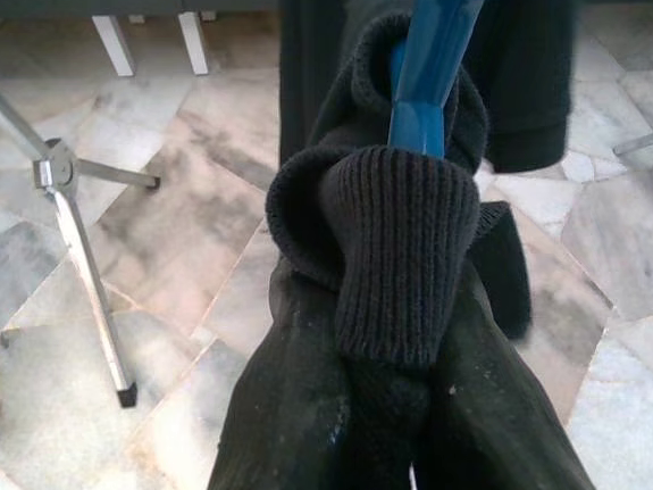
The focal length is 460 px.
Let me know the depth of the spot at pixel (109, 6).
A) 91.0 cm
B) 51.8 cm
A
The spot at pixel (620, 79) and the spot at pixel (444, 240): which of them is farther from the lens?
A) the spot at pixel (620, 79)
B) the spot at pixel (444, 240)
A
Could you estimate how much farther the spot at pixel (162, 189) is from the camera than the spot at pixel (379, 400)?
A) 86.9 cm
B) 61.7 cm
A
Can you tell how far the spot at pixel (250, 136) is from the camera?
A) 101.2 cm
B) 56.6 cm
A
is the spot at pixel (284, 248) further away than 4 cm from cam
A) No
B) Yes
B
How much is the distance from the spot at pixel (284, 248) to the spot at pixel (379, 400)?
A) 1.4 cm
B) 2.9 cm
B
